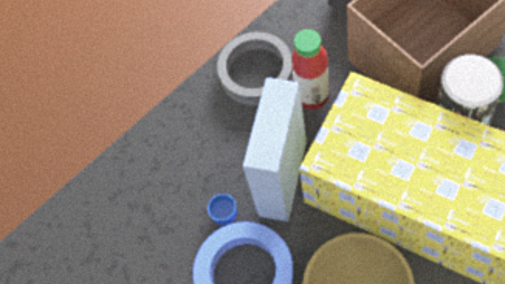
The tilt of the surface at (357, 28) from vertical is 0 degrees.
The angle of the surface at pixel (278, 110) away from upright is 90 degrees.
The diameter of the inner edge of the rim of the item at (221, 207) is 1.2 inches.
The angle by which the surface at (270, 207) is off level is 90 degrees.
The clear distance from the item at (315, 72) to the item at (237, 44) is 0.5 inches.
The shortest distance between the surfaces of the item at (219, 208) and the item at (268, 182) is 1.0 inches.
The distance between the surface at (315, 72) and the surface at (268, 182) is 6.3 inches.
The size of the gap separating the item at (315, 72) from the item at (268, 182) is 1.8 inches.
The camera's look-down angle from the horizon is 64 degrees.
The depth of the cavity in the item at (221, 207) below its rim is 0.6 inches.
